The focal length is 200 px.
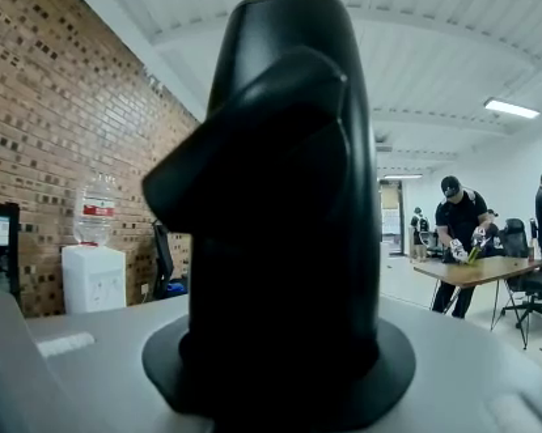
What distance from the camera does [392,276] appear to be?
10.692 ft

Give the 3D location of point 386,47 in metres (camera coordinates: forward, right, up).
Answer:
(1.304, 1.123, 1.626)

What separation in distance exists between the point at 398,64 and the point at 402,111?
3.417 ft

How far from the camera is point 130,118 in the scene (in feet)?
4.251

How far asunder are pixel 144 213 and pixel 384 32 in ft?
8.973

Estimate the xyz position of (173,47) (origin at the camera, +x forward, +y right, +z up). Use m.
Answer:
(1.332, -0.944, 1.512)

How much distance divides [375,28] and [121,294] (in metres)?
2.797

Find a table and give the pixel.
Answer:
(485, 271)

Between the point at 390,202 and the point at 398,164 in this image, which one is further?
the point at 390,202

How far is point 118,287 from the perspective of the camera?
100.5cm

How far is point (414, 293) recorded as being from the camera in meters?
2.230

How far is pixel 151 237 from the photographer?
172.2 centimetres

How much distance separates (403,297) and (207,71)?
12.139ft

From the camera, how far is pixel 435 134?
275.2 cm

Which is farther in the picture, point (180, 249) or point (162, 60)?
point (180, 249)

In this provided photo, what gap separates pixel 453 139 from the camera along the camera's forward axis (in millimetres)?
2823

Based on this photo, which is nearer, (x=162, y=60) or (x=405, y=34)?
(x=405, y=34)

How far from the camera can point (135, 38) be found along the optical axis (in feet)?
3.502
